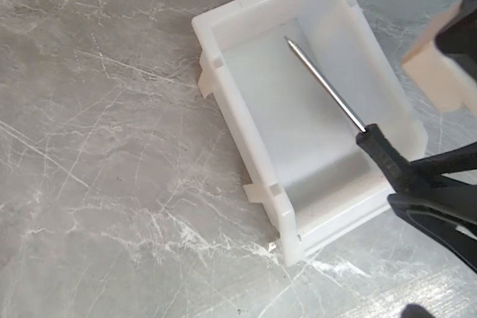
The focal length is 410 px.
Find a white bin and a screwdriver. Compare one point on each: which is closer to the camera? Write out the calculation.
White bin: pixel (319, 186), depth: about 34.7 cm
Screwdriver: pixel (371, 140), depth: about 24.5 cm
Depths: 24.5 < 34.7
Closer: screwdriver
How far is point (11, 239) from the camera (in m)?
0.315
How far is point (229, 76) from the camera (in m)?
0.293
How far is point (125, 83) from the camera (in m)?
0.350
